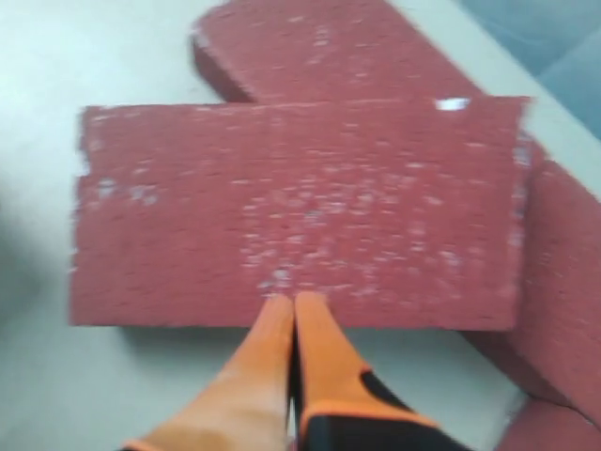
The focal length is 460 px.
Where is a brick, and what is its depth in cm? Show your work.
Location: (216, 207)
Endpoints: (79, 208), (520, 214)
Size in pixels = √((520 − 79)² + (214 − 208)²) = 441 px
Physical size ≈ 22.5 cm
Distance from the camera = focal length × physical size ÷ size in pixels = 460 × 22.5 ÷ 441 = 23.5 cm
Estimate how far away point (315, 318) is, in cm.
10.1
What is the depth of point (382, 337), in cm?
31.7
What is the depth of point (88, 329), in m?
0.296
